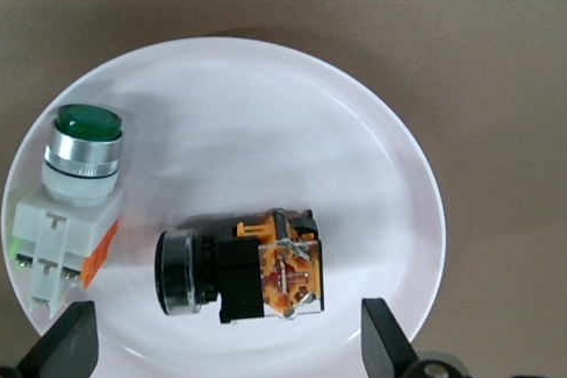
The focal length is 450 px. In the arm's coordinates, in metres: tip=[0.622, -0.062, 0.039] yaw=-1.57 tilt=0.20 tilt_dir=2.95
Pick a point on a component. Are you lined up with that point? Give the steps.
Component: pixel (262, 263)
Going straight down, the gripper lands at: (232, 277)
Gap right in the image ≈ 0.012 m
Gap up in the image ≈ 0.004 m
Image right, in the arm's axes = (cos(yaw), sin(yaw)) = (cos(-1.57), sin(-1.57)) = (0.001, -1.000)
Image up, in the arm's axes = (-sin(yaw), cos(yaw)) = (1.000, 0.001)
Move = gap right * image right + gap up * image up = 0.012 * (0.001, -1.000) + 0.004 * (1.000, 0.001) = (0.004, -0.012) m
Goal = tip + move = (0.622, -0.062) + (0.004, -0.012) = (0.626, -0.074) m
Length of the move = sqrt(0.004^2 + (-0.012)^2) = 0.013 m
Lined up (within 0.02 m)? 0.013 < 0.02, so yes
